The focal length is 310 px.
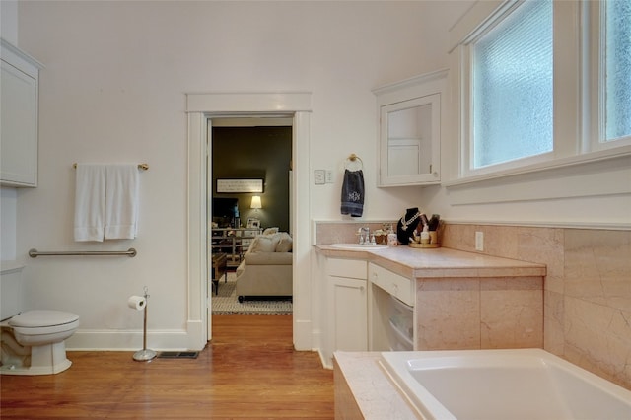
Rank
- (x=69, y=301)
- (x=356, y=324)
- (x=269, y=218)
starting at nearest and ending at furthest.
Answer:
(x=356, y=324)
(x=69, y=301)
(x=269, y=218)

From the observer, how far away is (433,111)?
95.4 inches

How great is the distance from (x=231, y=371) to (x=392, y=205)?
1811mm

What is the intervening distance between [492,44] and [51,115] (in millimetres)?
3378

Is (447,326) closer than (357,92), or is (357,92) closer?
(447,326)

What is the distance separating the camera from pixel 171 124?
2646 millimetres

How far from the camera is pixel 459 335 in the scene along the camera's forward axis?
141 centimetres

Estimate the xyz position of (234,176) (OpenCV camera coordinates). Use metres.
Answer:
(-1.99, -0.81, 7.70)

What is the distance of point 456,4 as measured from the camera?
7.50 feet

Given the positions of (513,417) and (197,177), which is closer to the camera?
(513,417)

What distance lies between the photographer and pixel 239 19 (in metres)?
2.69

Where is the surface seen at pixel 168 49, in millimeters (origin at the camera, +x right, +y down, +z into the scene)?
(-1244, -1352, 2656)

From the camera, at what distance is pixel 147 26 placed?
8.70ft

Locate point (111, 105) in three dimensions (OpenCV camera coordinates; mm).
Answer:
(-1707, -872, 2639)

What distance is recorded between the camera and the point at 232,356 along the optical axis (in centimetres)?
249

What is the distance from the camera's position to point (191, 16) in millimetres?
2668

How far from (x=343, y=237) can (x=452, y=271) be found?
1346 mm

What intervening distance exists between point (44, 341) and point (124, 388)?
70 cm

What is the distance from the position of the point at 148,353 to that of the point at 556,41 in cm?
324

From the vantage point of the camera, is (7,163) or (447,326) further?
(7,163)

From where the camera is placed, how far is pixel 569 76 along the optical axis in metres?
1.32

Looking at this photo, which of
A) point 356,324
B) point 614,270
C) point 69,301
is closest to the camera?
point 614,270

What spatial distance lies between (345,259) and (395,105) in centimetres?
134
